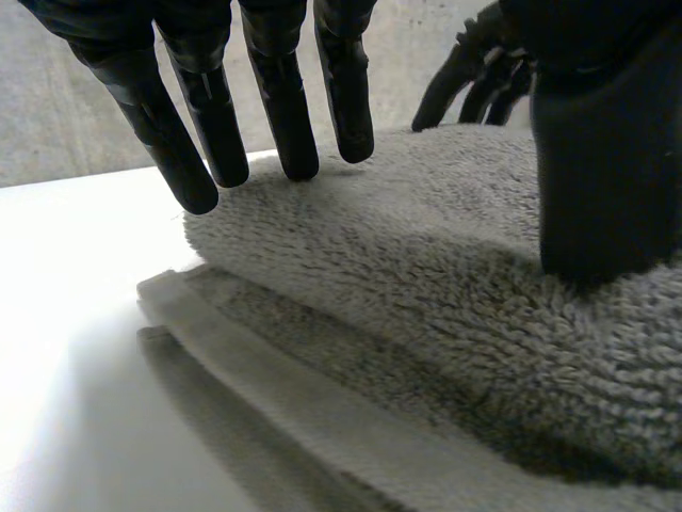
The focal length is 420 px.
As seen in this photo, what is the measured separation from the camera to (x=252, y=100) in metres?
0.671

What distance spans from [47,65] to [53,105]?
0.045m

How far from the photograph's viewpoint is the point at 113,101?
55.7 centimetres

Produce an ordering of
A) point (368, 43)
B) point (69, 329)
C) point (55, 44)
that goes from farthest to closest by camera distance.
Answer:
point (368, 43), point (55, 44), point (69, 329)

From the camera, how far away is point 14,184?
0.517 meters

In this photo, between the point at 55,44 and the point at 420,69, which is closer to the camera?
the point at 55,44

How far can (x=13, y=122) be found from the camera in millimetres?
501

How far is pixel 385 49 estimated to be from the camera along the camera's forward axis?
80.0 cm

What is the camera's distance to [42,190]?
485 mm

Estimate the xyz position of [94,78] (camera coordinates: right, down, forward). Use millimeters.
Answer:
(-321, -235, 536)

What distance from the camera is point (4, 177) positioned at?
510 mm

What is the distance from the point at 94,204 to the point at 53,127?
194 mm

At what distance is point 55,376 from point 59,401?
18 mm

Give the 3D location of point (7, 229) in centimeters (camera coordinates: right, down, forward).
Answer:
(-28.2, -2.5, 34.9)

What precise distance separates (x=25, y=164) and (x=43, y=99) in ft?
0.275

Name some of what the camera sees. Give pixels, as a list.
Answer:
- towel (426, 288)

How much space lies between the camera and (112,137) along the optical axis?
1.862 feet

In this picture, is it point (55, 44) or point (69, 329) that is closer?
point (69, 329)
